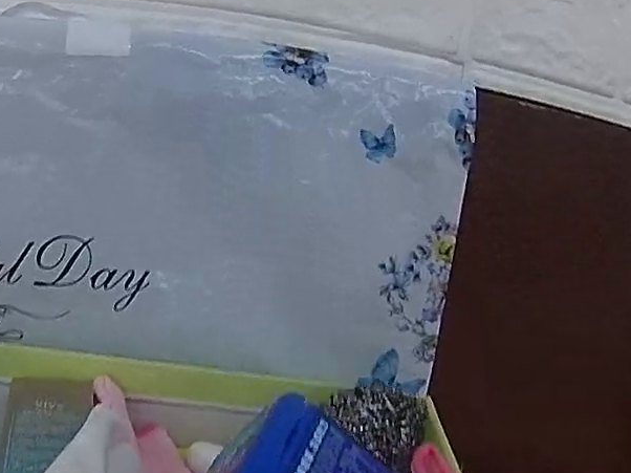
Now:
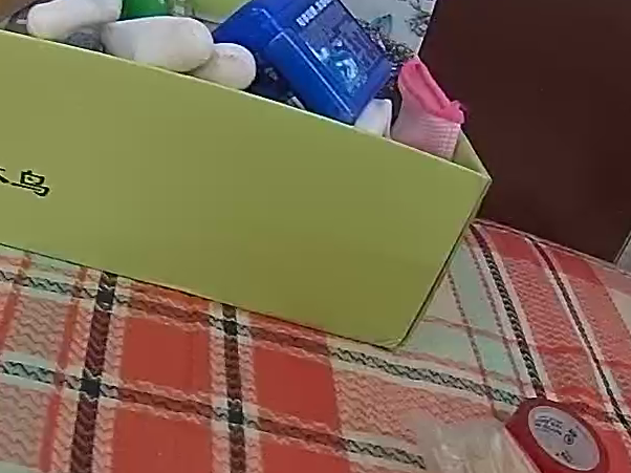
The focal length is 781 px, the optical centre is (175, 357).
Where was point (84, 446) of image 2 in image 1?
out of view
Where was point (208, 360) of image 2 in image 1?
out of view
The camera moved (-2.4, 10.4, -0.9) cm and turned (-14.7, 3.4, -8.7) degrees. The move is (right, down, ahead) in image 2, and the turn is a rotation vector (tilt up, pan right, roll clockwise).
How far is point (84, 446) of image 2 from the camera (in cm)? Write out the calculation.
Same point in image 1: out of view, so can't triangulate
Depth ~ 23.7 cm
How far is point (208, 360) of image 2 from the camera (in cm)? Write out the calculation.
Same point in image 1: out of view, so can't triangulate
Depth ~ 28.5 cm
